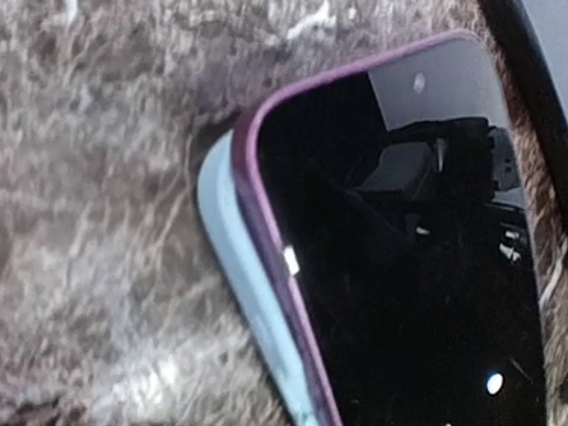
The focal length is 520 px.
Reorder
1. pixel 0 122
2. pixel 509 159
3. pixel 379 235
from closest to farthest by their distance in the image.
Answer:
pixel 0 122, pixel 379 235, pixel 509 159

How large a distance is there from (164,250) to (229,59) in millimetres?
41

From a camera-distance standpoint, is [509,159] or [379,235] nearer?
[379,235]

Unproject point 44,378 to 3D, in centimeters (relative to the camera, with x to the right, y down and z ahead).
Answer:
(-4.0, 2.9, 8.0)

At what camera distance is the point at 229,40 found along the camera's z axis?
103 mm

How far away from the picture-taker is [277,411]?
0.11m

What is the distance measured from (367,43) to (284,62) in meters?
0.03

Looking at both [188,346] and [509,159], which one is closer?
[188,346]

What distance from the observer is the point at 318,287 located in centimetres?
9.0

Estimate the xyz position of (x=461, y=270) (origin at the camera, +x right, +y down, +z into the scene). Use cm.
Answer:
(4.0, 1.3, 11.2)

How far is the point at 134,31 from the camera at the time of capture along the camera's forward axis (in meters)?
0.09

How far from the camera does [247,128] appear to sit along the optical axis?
84 mm

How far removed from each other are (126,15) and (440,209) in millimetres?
74

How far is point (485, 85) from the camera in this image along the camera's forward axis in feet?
0.38

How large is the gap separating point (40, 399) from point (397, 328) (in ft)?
0.23

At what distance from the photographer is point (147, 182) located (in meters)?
0.09

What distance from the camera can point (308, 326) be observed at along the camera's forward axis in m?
0.09

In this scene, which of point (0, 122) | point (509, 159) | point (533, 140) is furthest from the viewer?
point (533, 140)

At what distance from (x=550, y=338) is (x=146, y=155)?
0.517 feet

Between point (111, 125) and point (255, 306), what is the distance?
4.2 centimetres

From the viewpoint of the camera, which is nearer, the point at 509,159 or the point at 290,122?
the point at 290,122

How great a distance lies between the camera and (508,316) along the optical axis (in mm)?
125

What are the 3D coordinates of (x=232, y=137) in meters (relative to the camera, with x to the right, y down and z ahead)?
(-0.009, -0.013, 0.088)
